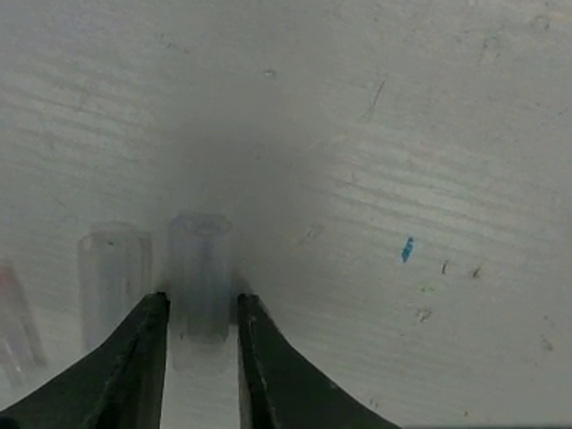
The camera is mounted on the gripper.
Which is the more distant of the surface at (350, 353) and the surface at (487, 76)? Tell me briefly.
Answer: The surface at (350, 353) is farther.
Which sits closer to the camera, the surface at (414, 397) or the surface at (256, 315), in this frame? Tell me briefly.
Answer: The surface at (256, 315), it seems.
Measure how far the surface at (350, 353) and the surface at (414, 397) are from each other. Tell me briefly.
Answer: ~2.4 cm
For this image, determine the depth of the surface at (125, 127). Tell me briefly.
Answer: Depth: 12.9 cm.
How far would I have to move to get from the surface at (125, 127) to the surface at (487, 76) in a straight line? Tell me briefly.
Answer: 7.8 cm or so.
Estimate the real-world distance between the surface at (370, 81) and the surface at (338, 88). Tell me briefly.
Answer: Roughly 0.7 cm.
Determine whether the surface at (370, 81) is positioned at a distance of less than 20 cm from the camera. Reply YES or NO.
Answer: YES
